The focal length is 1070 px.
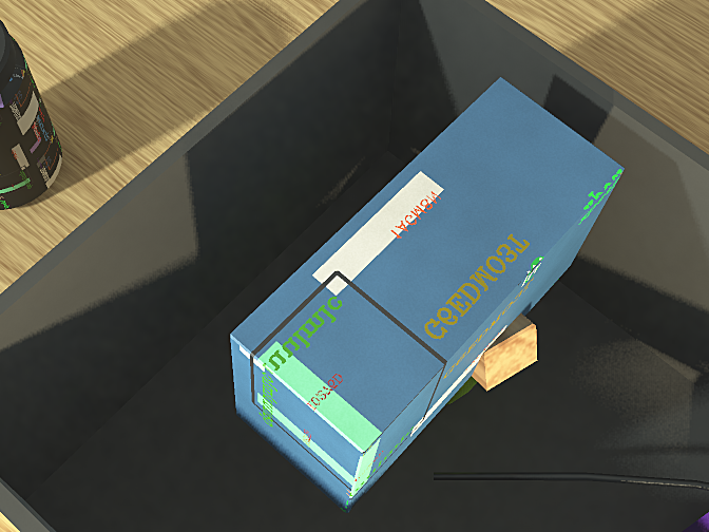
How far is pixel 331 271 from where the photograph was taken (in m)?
0.41

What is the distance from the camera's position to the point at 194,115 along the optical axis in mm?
661

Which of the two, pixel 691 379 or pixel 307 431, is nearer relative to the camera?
pixel 307 431

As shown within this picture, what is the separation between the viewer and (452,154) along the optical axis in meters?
0.44

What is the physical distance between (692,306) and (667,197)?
0.08 meters

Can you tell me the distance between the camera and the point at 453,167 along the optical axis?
17.14 inches

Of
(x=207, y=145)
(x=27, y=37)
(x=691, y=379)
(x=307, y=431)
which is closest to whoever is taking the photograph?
(x=307, y=431)

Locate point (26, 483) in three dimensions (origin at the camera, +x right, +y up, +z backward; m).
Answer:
(-0.165, -0.110, -0.541)

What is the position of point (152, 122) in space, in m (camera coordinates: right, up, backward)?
(-0.124, 0.088, -0.658)

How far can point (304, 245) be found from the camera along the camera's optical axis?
62.0 cm

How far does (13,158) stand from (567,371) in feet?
1.07

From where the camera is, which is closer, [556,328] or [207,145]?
[207,145]

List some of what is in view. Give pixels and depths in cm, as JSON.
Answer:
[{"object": "box", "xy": [417, 290], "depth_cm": 40.9}]

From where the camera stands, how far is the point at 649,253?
1.734ft

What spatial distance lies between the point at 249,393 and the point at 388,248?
0.08 m

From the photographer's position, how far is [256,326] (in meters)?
0.40

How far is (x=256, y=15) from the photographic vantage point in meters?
0.70

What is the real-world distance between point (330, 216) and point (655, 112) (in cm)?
21.9
